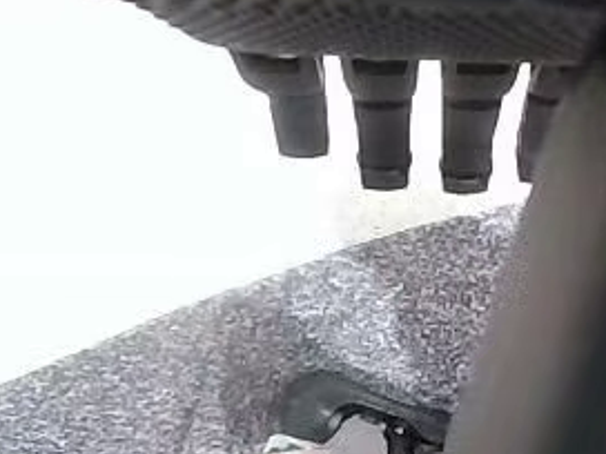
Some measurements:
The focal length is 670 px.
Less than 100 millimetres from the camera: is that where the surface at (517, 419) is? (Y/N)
Y
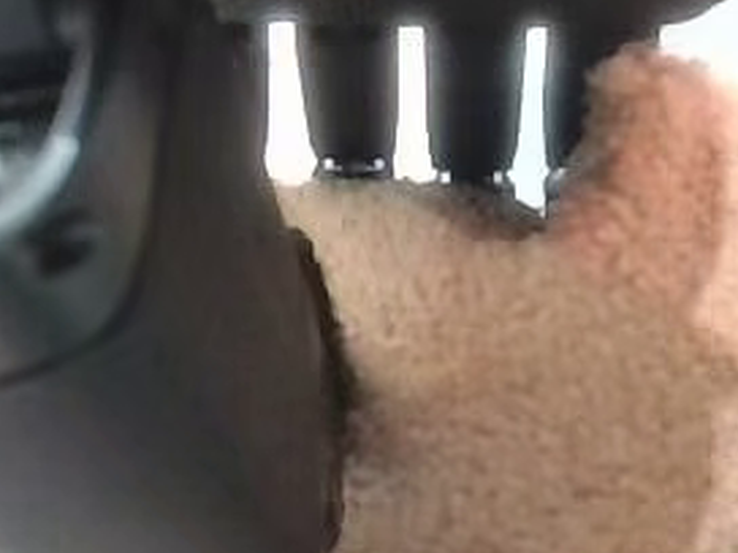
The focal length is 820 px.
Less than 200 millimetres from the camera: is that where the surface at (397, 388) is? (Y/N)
Y
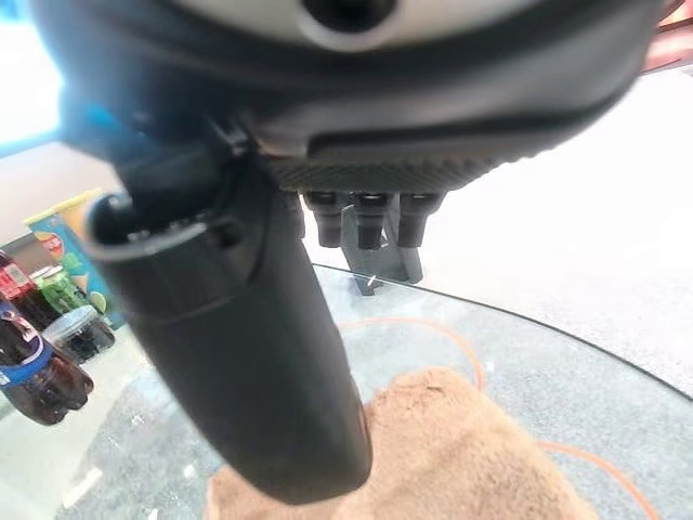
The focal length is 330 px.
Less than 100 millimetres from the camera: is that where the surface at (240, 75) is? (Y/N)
Y
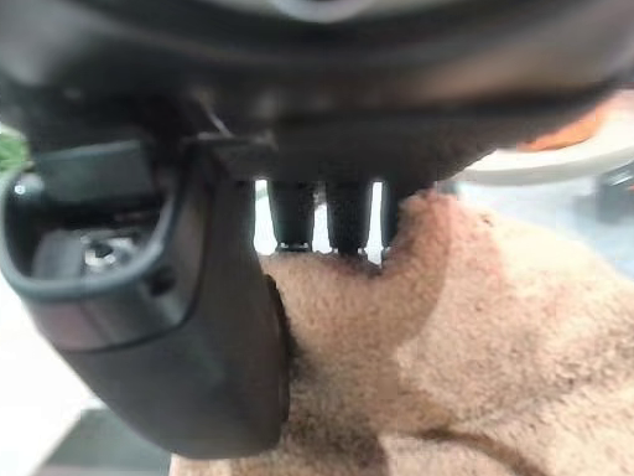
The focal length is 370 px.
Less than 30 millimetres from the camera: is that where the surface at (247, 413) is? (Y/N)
N
